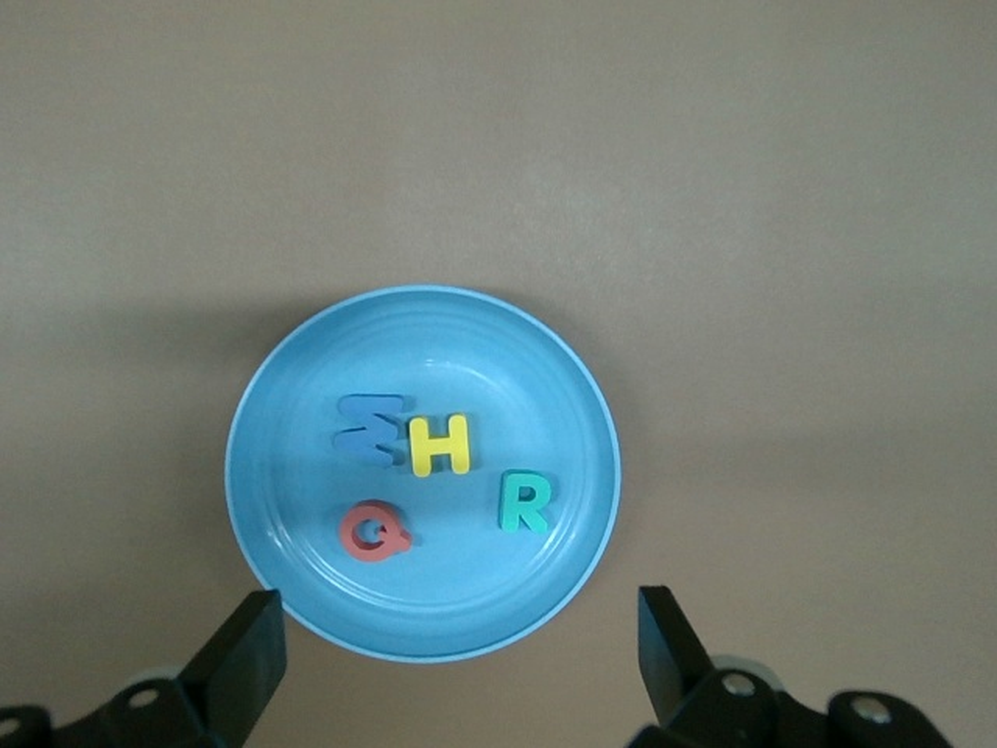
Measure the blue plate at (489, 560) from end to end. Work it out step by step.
Real span ≈ 19.5 cm
Opposite edges: (226, 473), (619, 473)
Span in pixels = 619 - 226 = 393 px
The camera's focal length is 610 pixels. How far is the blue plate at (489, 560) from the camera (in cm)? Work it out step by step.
Distance from the camera = focal length × real span / span in pixels = 610 × 19.5 / 393 = 30.3 cm
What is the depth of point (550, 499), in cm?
32.5
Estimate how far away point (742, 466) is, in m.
0.34
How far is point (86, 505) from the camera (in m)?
0.32
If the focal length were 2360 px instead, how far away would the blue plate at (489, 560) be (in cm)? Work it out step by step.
Distance from the camera = focal length × real span / span in pixels = 2360 × 19.5 / 393 = 117.1 cm
